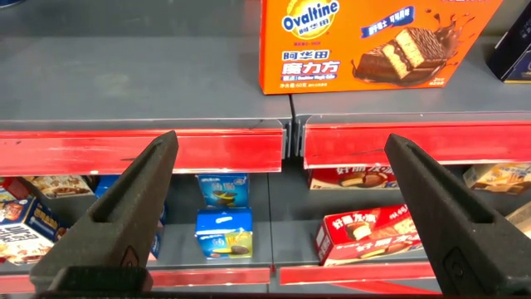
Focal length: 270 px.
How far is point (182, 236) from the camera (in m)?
0.565
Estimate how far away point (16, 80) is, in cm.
26.0
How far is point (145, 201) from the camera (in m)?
0.090
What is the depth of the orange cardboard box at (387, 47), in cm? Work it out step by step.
Real size ≈ 17.5 cm
Opposite edges: (260, 47), (470, 47)
Size in pixels = 470 - 260 = 210 px
Distance from the camera = focal length × real size / size in pixels = 270 × 17.5 / 210 = 22.5 cm
